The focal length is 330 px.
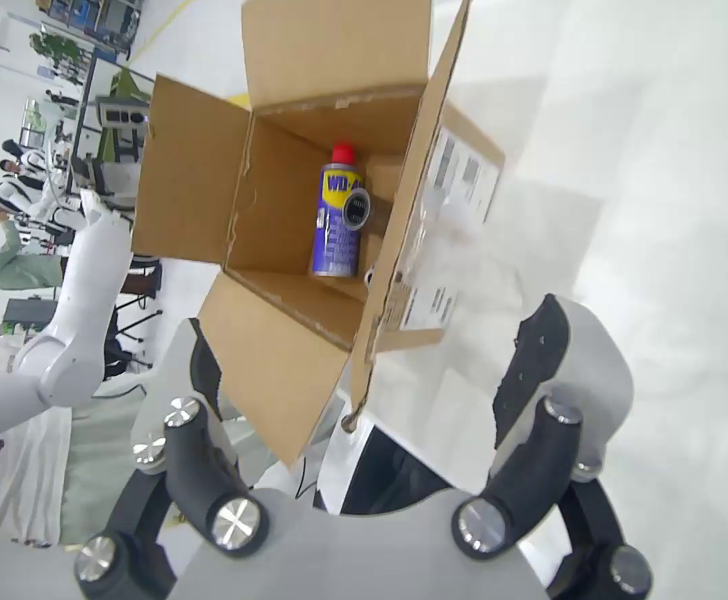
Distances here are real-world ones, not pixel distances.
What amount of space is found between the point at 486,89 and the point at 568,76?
9.5 cm

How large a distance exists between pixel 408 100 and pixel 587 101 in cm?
18.8

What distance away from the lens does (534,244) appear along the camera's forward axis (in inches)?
13.38

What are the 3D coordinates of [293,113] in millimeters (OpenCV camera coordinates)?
(-90, -229, 394)

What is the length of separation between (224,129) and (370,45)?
24.8cm

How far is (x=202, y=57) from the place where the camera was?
272.9 cm

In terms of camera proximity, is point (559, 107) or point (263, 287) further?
point (263, 287)

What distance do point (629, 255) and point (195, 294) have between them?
8.926 ft

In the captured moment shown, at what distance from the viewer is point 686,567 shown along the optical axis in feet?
0.77

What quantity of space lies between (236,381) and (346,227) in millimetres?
248

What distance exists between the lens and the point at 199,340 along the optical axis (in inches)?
4.17

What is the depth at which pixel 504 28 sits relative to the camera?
1.199 feet

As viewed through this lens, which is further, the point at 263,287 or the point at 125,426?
the point at 125,426

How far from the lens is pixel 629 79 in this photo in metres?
0.28

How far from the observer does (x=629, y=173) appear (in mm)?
278

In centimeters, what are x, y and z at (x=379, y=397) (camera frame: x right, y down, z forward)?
(1.9, 14.7, 48.5)

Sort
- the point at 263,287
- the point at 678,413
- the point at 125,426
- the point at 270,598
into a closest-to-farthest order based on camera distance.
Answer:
the point at 270,598 < the point at 678,413 < the point at 263,287 < the point at 125,426

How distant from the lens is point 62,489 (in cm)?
57.2

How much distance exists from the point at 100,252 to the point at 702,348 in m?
0.76

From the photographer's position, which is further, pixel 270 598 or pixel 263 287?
pixel 263 287

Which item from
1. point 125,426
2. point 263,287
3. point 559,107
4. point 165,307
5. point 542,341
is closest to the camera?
point 542,341

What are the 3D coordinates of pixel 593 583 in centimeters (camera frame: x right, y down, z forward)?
(4.4, 5.5, 5.5)

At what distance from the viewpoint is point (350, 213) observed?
0.44 m
